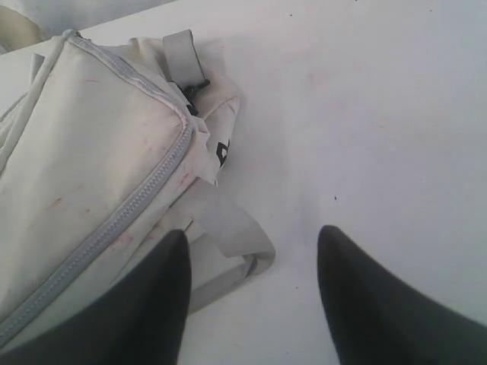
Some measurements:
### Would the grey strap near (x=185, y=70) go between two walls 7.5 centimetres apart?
Yes

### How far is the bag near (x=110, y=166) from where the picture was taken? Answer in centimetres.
Estimated at 31.4 centimetres.

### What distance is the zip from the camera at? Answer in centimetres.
The zip sits about 29.5 centimetres away.

